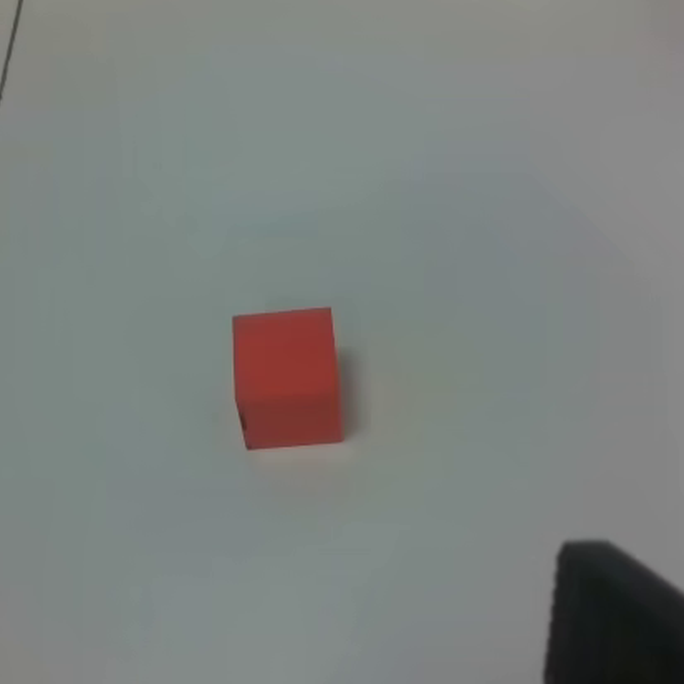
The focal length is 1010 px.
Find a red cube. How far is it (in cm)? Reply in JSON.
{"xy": [289, 376], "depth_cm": 36.8}
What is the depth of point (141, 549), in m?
0.375
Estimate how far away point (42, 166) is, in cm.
51.3
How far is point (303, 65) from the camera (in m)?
0.539
